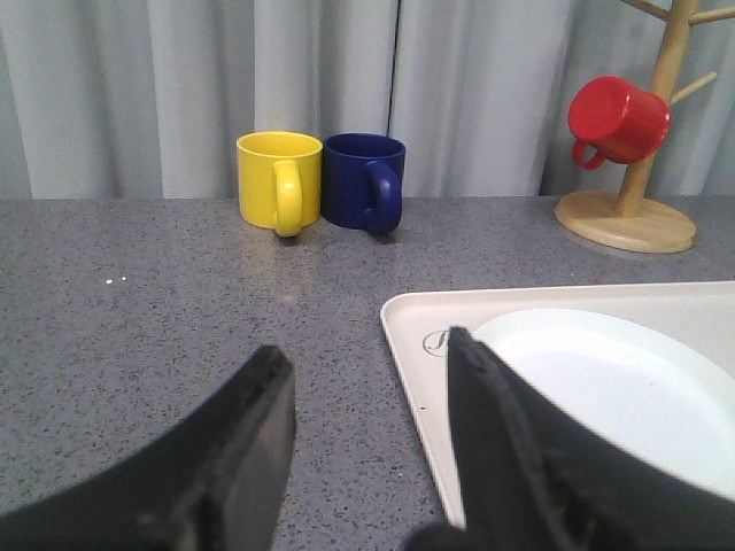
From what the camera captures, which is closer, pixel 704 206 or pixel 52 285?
pixel 52 285

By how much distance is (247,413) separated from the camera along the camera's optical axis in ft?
0.285

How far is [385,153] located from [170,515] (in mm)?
585

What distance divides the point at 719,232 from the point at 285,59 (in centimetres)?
52.3

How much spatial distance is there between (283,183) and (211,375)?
0.214m

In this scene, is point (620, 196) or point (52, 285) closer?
point (52, 285)

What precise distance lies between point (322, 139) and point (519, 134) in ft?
0.774

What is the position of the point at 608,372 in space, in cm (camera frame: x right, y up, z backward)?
(17.1, -8.8, -40.6)

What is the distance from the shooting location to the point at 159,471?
71 mm

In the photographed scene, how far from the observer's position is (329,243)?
1.857ft

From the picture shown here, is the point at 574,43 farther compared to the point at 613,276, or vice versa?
the point at 574,43

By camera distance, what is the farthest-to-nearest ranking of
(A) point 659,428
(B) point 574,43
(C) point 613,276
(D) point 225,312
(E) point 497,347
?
(B) point 574,43, (C) point 613,276, (D) point 225,312, (E) point 497,347, (A) point 659,428

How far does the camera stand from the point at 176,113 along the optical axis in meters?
0.603

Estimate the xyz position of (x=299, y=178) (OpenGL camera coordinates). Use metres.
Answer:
(-0.067, 0.069, -0.544)

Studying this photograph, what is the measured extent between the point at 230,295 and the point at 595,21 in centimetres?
50.4

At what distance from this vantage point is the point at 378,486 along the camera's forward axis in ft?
1.015

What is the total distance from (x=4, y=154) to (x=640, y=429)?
0.656 m

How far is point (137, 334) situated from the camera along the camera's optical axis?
0.416 m

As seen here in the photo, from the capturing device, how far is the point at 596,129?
0.541 m

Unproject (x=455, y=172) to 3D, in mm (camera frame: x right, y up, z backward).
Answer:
(108, 96, -699)

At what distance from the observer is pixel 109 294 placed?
0.463m

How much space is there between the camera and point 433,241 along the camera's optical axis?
1.925 ft

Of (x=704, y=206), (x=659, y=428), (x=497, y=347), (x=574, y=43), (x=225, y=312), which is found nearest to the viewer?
(x=659, y=428)
